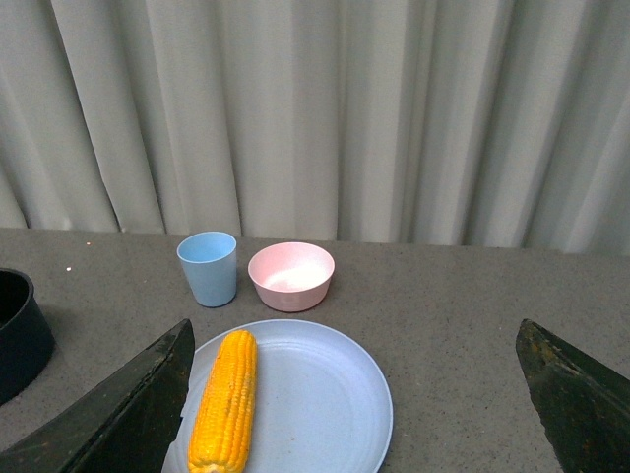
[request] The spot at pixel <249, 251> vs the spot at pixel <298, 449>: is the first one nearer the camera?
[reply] no
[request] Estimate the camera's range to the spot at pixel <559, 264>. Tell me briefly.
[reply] Looks like 24.4 inches.
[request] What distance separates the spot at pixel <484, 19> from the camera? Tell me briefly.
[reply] 20.0 inches, roughly.
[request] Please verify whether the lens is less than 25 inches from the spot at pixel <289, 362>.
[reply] yes
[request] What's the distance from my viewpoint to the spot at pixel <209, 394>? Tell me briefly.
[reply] Estimated at 14.1 inches.
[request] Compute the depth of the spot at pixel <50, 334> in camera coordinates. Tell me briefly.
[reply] 18.8 inches.
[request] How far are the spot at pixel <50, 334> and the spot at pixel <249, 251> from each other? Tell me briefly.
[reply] Just about 11.7 inches.
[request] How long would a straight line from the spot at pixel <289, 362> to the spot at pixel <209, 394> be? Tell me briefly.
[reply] Around 4.3 inches.
